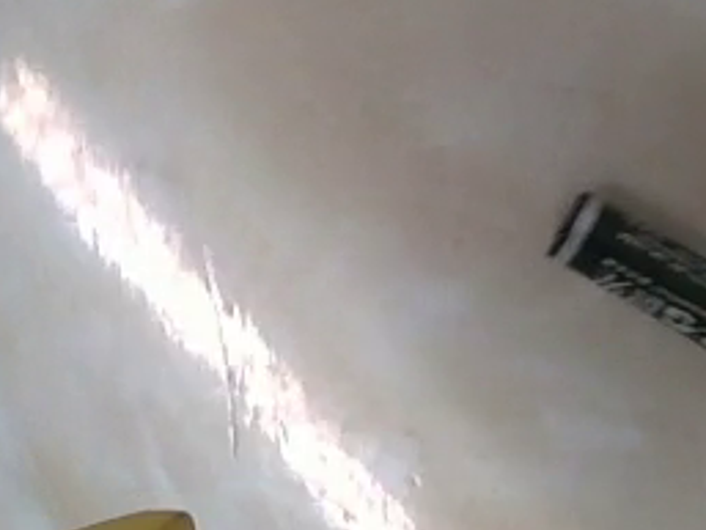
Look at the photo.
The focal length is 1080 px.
1. Is the batteries at (704, 300) less than 6 cm away from where the picture was taken? Write 1 for yes and 0 for no.
0
2. How far away does pixel (9, 284) sit from the point where this was shot, in centimeters?
16.4 cm.
3. Where along the depth axis is pixel (31, 454), counting from the camera, in centimeters?
16.9 cm.
4. Work out how far pixel (602, 94) is from the camera's viewpoint. Use centimeters.
13.9 cm.
